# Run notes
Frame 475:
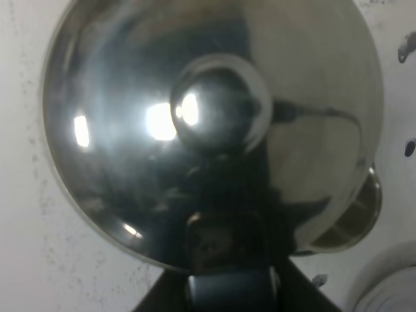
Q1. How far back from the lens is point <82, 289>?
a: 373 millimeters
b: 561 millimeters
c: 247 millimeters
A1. c

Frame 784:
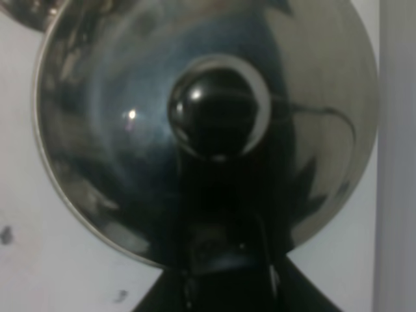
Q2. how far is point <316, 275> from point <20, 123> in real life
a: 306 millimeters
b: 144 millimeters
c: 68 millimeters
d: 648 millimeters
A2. a

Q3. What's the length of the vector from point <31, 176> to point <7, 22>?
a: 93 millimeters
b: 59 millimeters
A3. a

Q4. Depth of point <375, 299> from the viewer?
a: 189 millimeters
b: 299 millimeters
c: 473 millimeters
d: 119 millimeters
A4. c

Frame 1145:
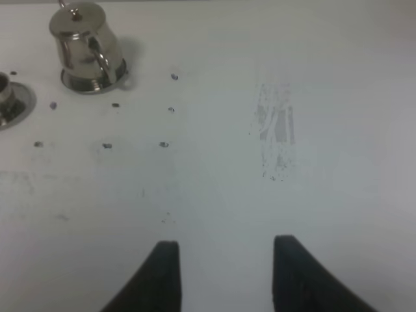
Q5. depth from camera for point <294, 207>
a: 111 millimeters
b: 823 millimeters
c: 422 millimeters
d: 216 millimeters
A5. c

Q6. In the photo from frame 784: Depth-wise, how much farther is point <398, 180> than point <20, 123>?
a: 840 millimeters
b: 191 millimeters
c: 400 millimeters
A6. b

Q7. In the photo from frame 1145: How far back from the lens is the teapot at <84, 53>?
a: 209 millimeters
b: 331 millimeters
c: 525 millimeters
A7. c

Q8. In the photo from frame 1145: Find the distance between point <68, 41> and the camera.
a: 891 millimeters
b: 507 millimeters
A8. b

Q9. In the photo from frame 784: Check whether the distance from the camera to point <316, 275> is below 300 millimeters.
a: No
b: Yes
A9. a

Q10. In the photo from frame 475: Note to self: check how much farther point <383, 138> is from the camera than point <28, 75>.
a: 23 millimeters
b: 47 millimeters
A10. b

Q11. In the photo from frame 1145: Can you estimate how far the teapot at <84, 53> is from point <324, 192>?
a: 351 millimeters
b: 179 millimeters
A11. a

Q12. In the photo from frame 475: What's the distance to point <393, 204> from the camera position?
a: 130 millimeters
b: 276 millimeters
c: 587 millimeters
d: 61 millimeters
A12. b

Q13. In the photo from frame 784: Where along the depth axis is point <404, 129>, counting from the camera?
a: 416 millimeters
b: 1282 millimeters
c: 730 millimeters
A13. a

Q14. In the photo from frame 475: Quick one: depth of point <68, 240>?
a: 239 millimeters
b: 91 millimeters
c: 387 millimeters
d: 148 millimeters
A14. a

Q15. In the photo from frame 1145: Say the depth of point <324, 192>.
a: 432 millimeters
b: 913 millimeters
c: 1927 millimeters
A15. a

